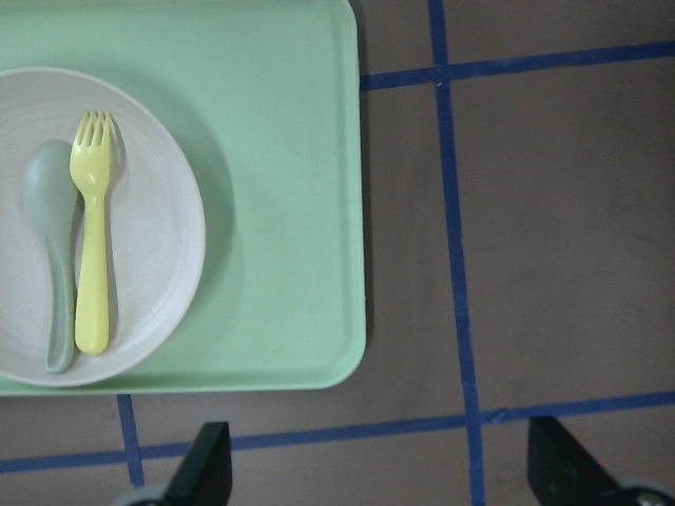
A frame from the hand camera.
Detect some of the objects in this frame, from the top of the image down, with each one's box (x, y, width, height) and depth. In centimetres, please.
1. light green tray: [0, 0, 365, 395], 32.1 cm
2. white plate: [0, 69, 206, 318], 33.0 cm
3. yellow fork: [70, 111, 42, 244], 31.3 cm
4. pale green spoon: [23, 140, 55, 233], 32.0 cm

